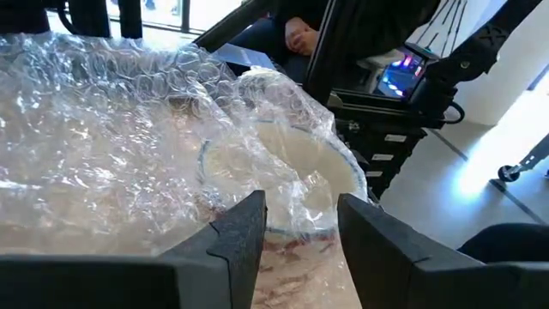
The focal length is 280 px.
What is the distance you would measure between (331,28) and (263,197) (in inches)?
10.08

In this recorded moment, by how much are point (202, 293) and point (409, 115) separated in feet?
1.382

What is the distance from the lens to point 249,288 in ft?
0.251

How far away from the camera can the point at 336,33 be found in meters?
0.298

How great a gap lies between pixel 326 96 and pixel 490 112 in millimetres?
2603

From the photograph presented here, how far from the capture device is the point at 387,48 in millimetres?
671

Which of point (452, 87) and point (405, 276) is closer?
point (405, 276)

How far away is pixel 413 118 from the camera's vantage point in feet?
1.326

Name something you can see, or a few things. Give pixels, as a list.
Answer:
- mug (287, 185)

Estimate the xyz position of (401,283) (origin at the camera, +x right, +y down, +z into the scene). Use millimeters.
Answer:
(28, 28, 62)

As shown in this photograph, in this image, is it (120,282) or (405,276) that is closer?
(120,282)

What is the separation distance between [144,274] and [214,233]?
0.116 feet

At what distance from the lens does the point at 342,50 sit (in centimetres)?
31.0

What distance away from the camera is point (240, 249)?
6.4 centimetres

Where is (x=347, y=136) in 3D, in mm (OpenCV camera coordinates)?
(99, -29, 389)

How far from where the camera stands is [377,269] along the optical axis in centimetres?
7.3

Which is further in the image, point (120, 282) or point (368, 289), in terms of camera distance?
point (368, 289)

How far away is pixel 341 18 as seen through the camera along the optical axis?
0.290 meters
